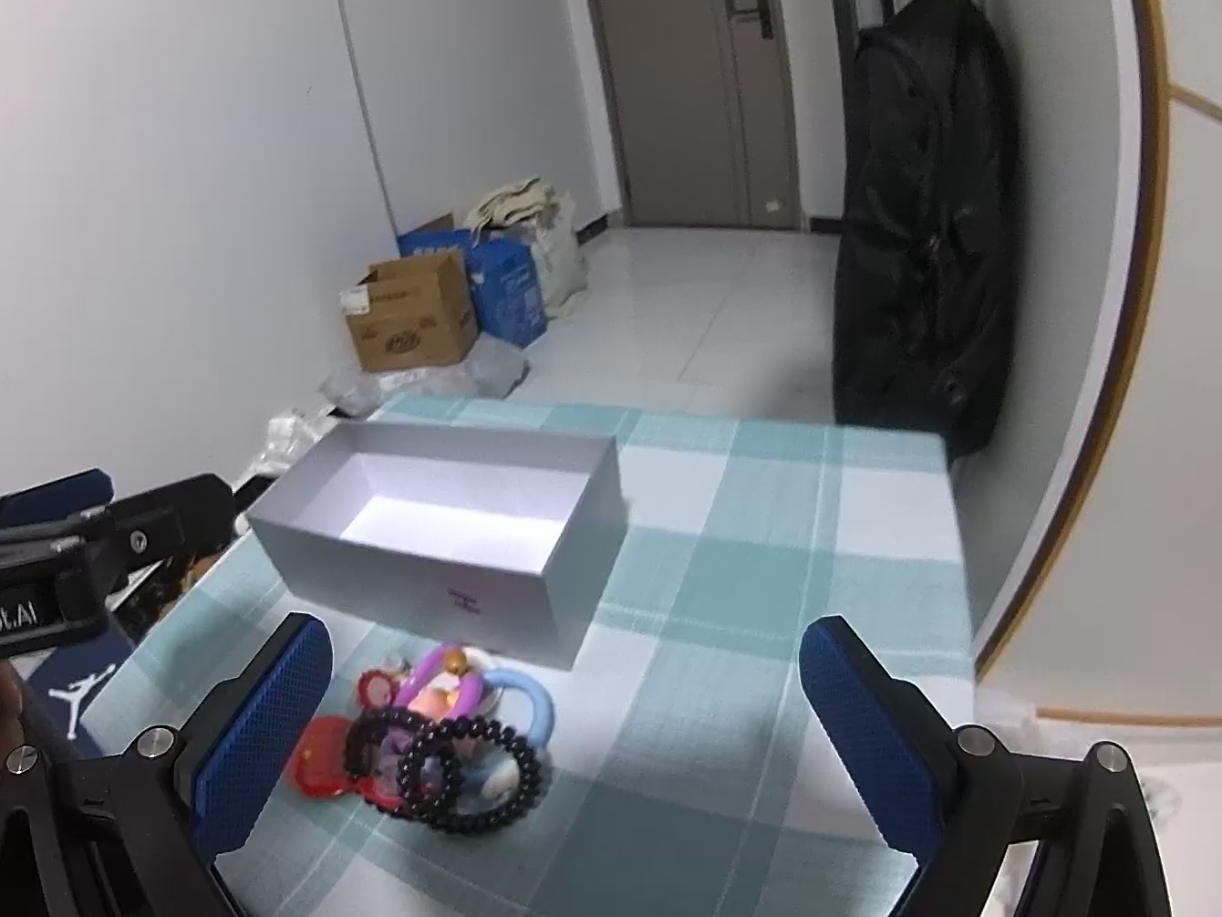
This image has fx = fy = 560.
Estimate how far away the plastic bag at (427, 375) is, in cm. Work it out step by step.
True size ≈ 51.0 cm
Opposite edges: (322, 390), (527, 361)
Apparent size = √((527 − 322)² + (390 − 361)²) = 207 px
Distance from the camera = focal length × true size ÷ apparent size = 560 × 51.0 ÷ 207 = 138.0 cm
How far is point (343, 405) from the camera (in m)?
1.258
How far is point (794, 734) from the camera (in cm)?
19.2
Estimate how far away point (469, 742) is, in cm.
20.2
